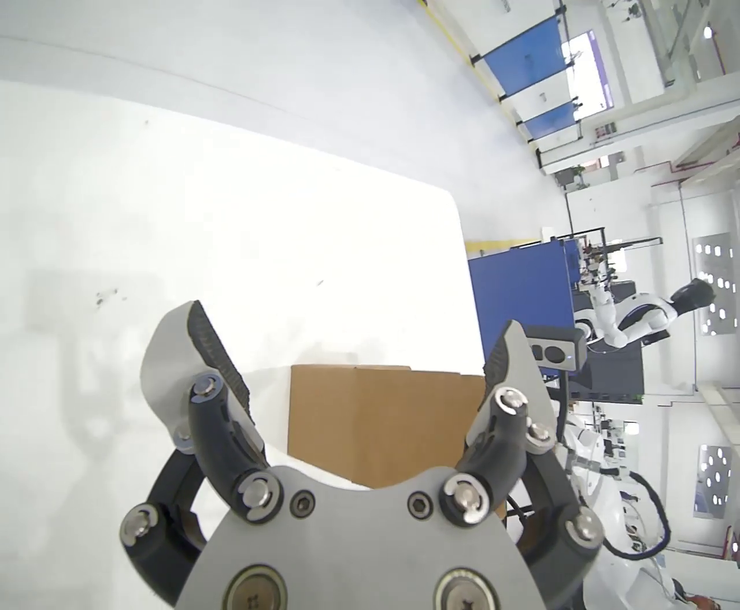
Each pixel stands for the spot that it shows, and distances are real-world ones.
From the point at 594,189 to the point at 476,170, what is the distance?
191.49 inches

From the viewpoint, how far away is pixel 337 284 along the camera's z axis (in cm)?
31.3

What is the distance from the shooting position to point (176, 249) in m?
0.195

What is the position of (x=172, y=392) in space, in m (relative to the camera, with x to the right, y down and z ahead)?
(-0.053, 0.022, 0.076)

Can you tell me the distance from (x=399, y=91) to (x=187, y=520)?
2.427m

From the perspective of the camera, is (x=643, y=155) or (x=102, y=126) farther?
(x=643, y=155)

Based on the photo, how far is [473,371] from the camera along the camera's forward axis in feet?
1.909

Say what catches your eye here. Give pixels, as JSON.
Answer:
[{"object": "carton", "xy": [376, 422]}]

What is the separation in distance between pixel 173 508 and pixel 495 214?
12.736 feet

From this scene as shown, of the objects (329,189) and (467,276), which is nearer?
(329,189)

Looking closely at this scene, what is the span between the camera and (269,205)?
0.841 feet

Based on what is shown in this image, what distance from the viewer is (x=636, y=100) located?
176.89 inches

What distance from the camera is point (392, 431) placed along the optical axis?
166 millimetres

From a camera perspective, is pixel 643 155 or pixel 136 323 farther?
pixel 643 155

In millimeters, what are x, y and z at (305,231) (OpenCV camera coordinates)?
(-57, -84, 286)

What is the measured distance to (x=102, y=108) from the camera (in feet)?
0.545

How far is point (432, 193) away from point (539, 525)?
21.26 inches

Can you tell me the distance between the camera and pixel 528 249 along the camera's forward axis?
51.32 inches
